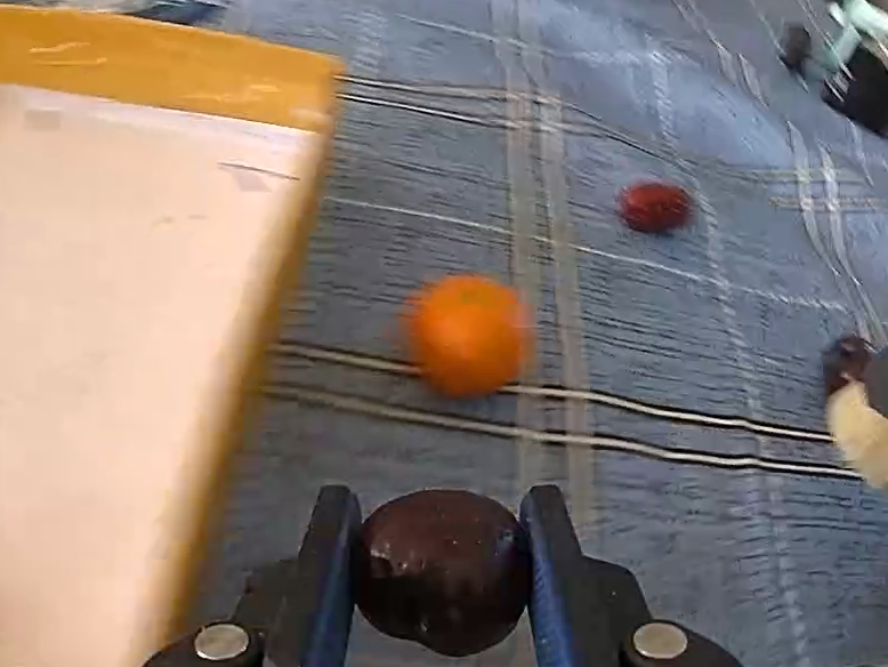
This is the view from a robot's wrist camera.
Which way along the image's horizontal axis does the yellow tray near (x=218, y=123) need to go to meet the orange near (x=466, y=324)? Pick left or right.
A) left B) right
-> B
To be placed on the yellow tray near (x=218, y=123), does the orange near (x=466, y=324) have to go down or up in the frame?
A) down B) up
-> B
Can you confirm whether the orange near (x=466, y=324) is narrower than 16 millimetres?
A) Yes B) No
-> B
